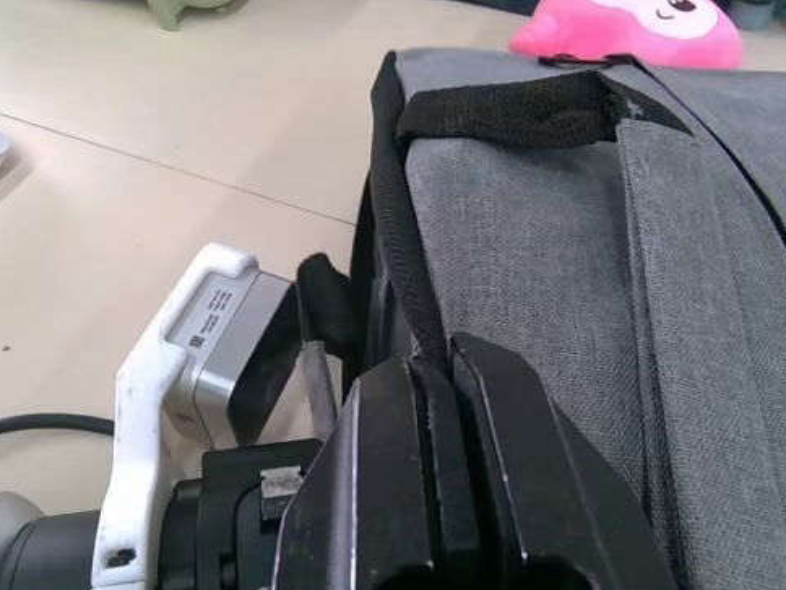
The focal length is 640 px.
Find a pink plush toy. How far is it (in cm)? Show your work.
Location: (640, 8)
Endpoints: (538, 4), (729, 20)
Span in the image = √((729 - 538)² + (20 - 4)²) = 192 px
Physical span ≈ 8.6 cm
Distance = focal length · physical span / span in the image = 640 · 8.6 / 192 = 28.7 cm
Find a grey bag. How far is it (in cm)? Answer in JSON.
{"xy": [757, 291], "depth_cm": 11.6}
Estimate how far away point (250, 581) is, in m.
0.115
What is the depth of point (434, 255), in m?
0.121
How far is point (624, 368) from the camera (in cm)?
10.6
